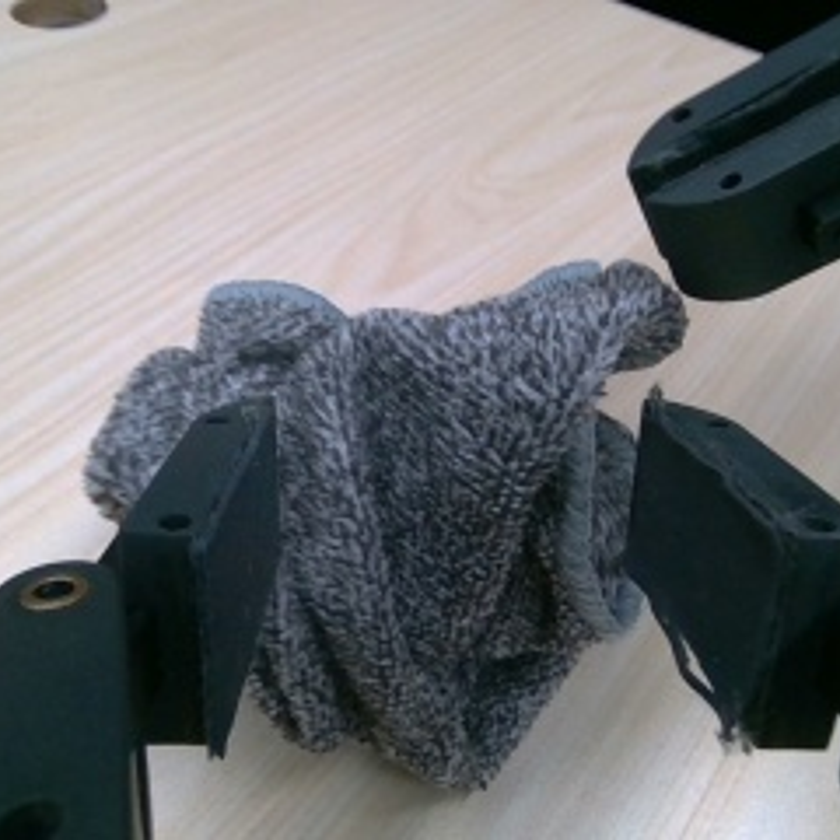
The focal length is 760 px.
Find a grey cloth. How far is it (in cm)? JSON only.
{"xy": [456, 463], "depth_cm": 12.4}
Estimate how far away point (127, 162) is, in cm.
31.7
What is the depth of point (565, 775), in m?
0.172
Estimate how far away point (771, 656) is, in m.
0.075
